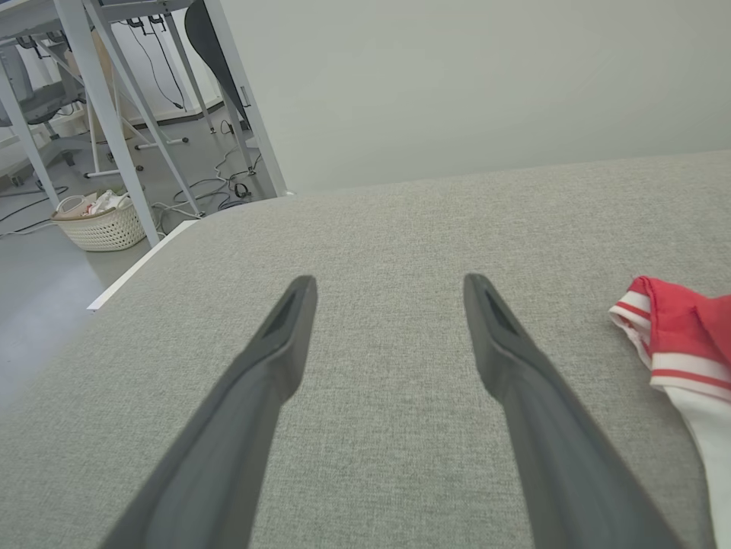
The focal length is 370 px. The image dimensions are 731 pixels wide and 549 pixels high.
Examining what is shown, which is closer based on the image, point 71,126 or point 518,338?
point 518,338

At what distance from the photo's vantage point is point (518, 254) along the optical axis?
28.5cm

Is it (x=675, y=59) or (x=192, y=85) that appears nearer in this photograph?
(x=675, y=59)

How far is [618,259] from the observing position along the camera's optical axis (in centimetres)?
25.7

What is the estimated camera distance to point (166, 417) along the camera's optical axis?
0.246 metres

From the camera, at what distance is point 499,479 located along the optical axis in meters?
0.175

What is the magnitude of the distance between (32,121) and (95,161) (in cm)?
44.9

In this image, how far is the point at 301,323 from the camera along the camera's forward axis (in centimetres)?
9.2

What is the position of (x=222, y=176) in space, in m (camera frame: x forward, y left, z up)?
(1.802, 0.688, 0.478)

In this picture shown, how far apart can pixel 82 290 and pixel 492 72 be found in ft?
4.752

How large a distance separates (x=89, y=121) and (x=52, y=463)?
265.4 centimetres

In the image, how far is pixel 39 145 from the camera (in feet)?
8.145

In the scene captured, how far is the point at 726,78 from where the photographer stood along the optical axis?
1.595ft

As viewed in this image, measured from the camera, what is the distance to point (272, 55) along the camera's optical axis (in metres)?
0.628

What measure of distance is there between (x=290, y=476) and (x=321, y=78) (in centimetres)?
62.6

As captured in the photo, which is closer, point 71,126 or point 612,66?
point 612,66

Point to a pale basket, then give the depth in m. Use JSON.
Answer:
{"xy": [103, 224], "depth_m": 1.296}

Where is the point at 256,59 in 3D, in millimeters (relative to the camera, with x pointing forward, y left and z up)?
(641, 190, 379)
